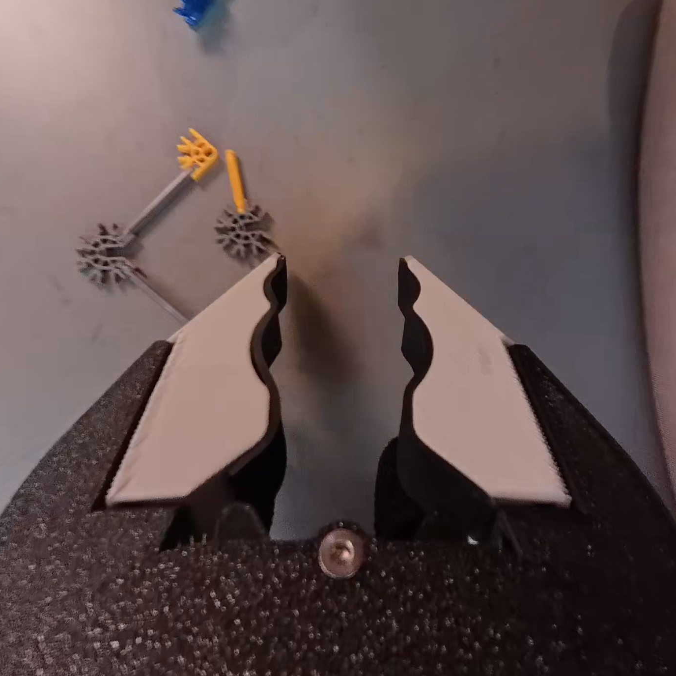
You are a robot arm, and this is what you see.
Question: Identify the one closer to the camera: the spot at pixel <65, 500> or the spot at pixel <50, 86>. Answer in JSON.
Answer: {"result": "spot at pixel <65, 500>"}

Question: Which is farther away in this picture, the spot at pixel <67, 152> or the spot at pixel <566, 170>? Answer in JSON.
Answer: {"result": "spot at pixel <566, 170>"}

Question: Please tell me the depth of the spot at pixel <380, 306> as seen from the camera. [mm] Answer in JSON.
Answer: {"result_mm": 163}

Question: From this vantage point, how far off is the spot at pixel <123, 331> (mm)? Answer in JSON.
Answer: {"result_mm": 149}

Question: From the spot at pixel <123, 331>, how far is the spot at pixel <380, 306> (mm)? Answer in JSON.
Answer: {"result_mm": 99}

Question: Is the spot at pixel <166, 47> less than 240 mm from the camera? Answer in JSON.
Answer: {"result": true}

